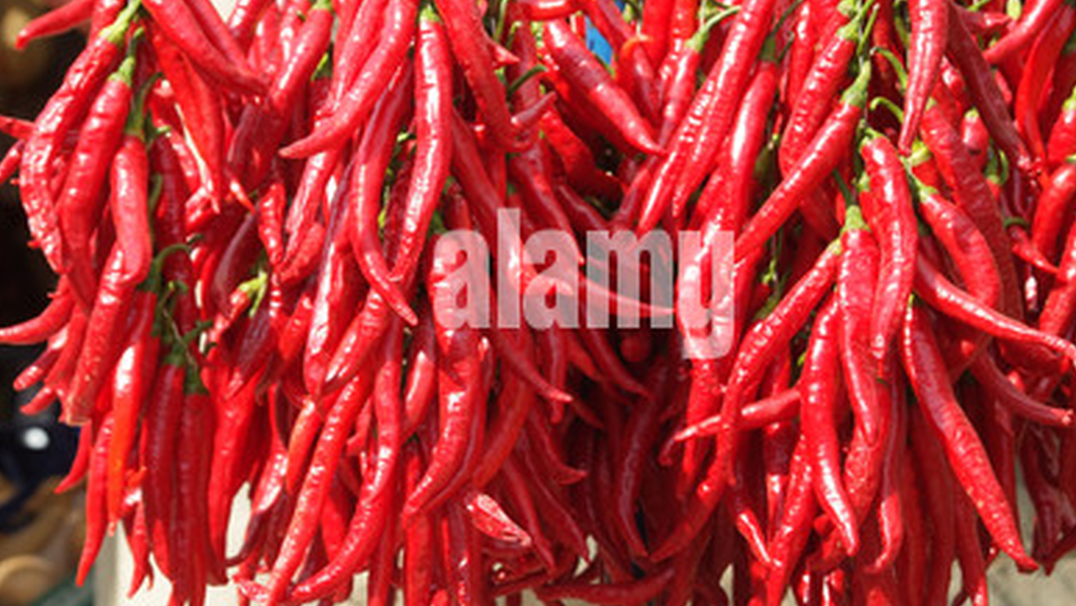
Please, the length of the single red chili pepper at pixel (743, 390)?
~135 mm
